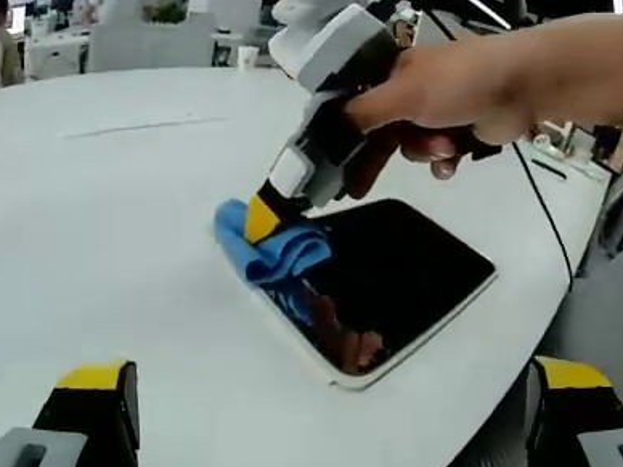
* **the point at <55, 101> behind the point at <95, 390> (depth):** 0.527 m
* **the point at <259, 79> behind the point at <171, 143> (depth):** 0.568 m
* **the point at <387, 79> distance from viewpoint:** 0.198 m
